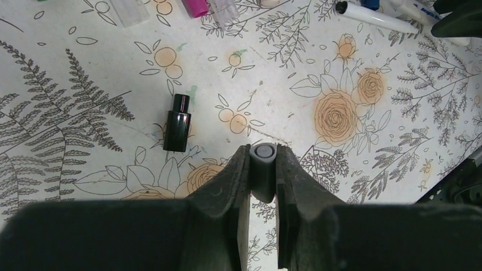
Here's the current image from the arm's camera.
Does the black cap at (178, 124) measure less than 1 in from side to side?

Yes.

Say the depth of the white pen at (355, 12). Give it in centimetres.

21.1 cm.

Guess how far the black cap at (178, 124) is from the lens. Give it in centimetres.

16.0 cm.

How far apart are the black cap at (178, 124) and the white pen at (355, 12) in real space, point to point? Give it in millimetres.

152 mm.

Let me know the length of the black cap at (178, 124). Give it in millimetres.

33 mm.

